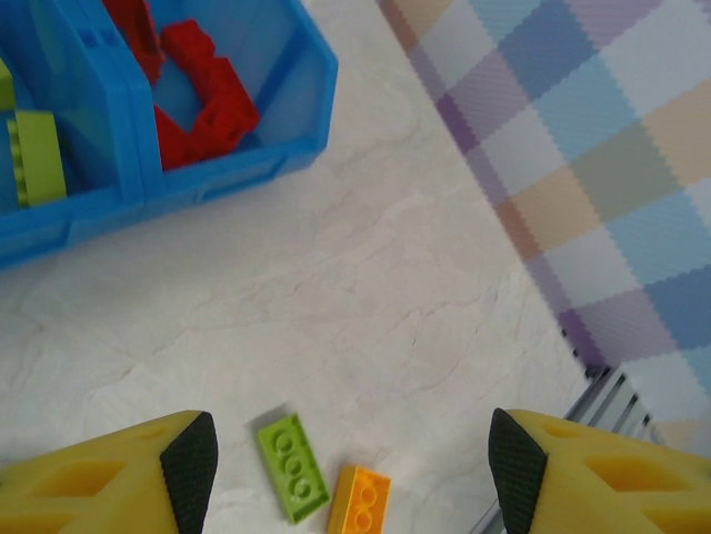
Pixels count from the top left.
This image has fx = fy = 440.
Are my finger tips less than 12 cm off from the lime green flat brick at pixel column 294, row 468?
no
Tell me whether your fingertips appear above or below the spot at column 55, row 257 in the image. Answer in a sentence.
The fingertips appear below the spot at column 55, row 257 in the image.
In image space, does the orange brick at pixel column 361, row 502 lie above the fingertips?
No.
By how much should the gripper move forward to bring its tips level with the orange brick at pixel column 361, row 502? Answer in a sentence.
The approach-axis offset between the TCP and the orange brick at pixel column 361, row 502 is 129 mm.
